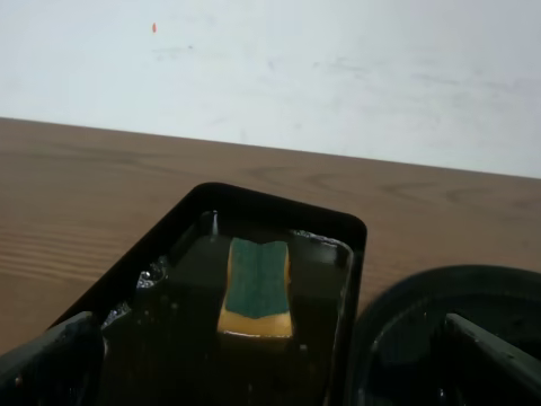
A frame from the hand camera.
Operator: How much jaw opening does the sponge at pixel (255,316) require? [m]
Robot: 0.048
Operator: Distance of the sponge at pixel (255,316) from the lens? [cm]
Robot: 26.9
